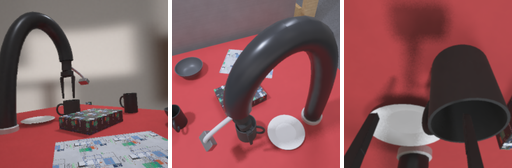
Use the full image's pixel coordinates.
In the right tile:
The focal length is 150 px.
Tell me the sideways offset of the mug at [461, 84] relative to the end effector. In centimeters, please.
3.7 centimeters to the right
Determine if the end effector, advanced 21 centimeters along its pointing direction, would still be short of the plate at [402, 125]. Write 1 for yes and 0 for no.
0
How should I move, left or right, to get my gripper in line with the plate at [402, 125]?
left
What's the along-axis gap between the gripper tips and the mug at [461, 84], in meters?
0.024 meters
